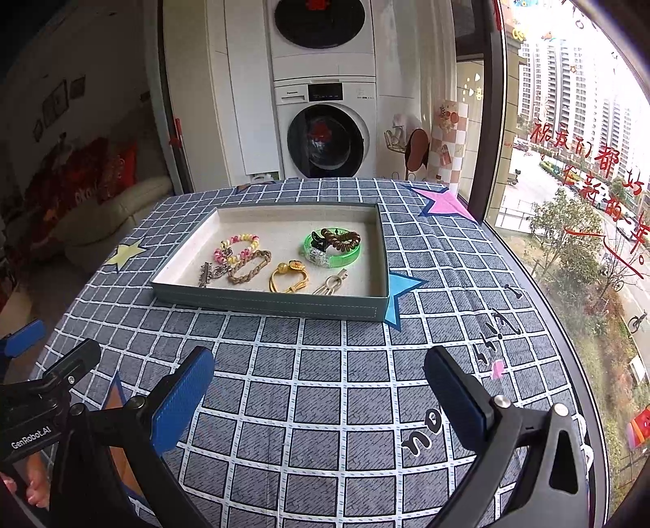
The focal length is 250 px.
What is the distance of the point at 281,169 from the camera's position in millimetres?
1490

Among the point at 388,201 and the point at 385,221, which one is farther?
the point at 388,201

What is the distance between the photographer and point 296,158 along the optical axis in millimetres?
1386

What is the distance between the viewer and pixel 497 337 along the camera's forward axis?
0.211 meters

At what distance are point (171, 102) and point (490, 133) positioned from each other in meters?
1.592

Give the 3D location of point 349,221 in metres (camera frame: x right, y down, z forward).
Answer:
(0.052, -0.091, 0.401)

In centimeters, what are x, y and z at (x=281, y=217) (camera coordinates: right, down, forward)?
(-6.2, -10.2, 41.2)

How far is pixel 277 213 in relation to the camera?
0.410 meters

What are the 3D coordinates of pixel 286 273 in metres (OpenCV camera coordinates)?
(-0.039, -0.005, 0.309)

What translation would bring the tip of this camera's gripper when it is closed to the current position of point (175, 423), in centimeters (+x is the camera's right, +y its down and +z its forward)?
(-5.1, 1.4, -6.4)

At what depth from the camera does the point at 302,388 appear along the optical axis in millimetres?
198

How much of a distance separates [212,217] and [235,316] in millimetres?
228

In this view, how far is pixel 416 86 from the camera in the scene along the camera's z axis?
3.567 ft

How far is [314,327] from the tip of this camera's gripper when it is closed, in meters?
0.122

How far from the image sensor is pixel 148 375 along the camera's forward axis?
0.673 feet

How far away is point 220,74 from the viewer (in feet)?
3.098

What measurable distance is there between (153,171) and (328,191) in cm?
142.0

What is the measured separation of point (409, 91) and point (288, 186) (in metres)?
1.236

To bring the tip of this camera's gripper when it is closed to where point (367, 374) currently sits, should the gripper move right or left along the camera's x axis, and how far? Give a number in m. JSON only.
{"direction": "right", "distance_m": 0.042}

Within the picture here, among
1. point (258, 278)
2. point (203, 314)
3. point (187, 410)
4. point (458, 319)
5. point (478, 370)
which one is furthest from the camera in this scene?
point (258, 278)

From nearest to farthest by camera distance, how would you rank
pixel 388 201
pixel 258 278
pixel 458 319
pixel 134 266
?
pixel 458 319 → pixel 258 278 → pixel 134 266 → pixel 388 201

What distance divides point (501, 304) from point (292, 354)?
25.4cm

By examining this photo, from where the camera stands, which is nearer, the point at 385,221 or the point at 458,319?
the point at 458,319

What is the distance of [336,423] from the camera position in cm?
17.4

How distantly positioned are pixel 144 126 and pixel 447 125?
186.0 centimetres

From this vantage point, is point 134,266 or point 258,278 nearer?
point 258,278

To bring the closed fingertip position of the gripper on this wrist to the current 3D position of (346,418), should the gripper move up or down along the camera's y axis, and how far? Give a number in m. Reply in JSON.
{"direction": "down", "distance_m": 0.076}
